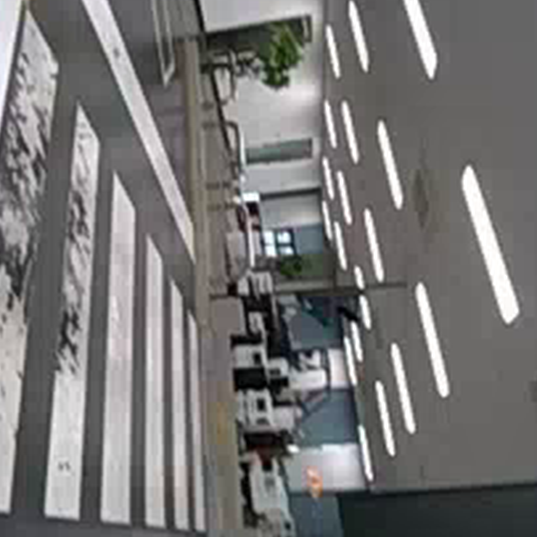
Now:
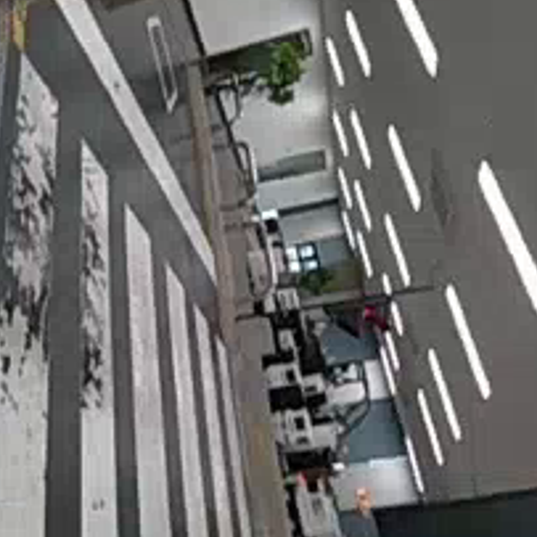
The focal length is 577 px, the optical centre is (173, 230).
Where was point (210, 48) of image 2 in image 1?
[210, 24]
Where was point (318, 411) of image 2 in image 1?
[280, 394]
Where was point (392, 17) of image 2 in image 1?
[397, 13]
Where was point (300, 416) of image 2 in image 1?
[261, 397]
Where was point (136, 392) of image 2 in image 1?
[109, 360]
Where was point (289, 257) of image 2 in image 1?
[266, 242]
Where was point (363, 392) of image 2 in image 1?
[325, 380]
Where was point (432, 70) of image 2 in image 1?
[430, 71]
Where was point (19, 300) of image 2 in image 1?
[5, 259]
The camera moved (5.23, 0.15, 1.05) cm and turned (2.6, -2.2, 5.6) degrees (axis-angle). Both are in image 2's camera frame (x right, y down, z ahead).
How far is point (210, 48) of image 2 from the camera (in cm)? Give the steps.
Match in image 1: (210, 24)
Lens distortion: small
Without the rotation = (210, 24) rotated by (-2.6, 2.2, -5.6) degrees = (213, 49)
Disparity in x = 213 - 210 = 3 px, too small to triangulate
Depth by eye: about 1043.1 cm
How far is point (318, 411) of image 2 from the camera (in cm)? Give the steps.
Match in image 1: (280, 394)
Lens distortion: small
Without the rotation = (280, 394) rotated by (-2.6, 2.2, -5.6) degrees = (322, 412)
Disparity in x = 322 - 318 = 4 px, too small to triangulate
Depth by eye: about 1011.4 cm
